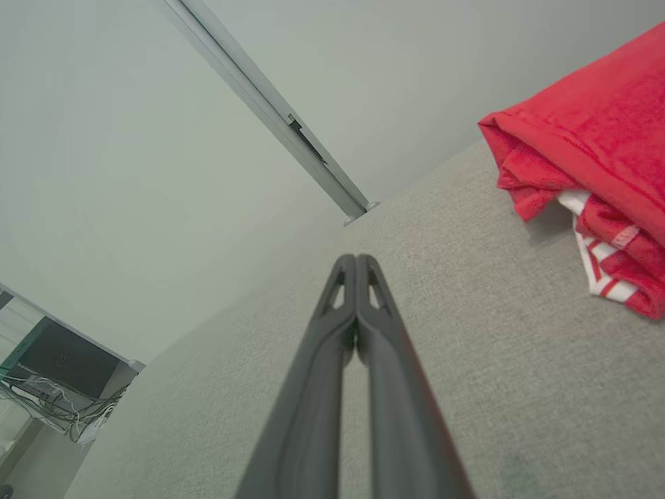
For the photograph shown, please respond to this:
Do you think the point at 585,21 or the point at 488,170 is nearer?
the point at 488,170

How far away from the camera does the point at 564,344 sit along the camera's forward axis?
173 millimetres

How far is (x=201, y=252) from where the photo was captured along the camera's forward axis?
3.020ft

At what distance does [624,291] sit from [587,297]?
0.020 metres

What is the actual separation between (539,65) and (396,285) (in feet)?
1.809

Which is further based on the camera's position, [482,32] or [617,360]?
[482,32]

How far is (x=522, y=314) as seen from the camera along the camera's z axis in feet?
0.653

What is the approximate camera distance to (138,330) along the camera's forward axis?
3.815ft

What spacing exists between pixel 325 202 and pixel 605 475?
0.706 metres

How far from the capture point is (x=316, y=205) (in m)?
0.801

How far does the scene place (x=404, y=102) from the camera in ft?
2.096

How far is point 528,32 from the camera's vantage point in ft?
1.783

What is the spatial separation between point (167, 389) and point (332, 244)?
12.21 inches

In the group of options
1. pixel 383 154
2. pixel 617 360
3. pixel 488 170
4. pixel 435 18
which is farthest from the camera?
pixel 383 154

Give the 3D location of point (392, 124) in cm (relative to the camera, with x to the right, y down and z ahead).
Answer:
(12.0, -25.0, 66.8)

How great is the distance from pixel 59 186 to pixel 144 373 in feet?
1.703

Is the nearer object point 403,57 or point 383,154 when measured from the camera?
point 403,57

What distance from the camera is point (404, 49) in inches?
23.08

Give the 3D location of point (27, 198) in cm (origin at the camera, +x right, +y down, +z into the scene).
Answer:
(-75.0, -12.6, 87.3)

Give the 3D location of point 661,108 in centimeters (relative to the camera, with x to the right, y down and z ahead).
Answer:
(17.2, -7.4, 15.8)

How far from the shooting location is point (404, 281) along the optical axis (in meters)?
0.295

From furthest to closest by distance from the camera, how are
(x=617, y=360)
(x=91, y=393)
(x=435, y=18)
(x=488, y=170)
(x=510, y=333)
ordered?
(x=91, y=393)
(x=435, y=18)
(x=488, y=170)
(x=510, y=333)
(x=617, y=360)

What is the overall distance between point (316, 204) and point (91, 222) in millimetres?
582
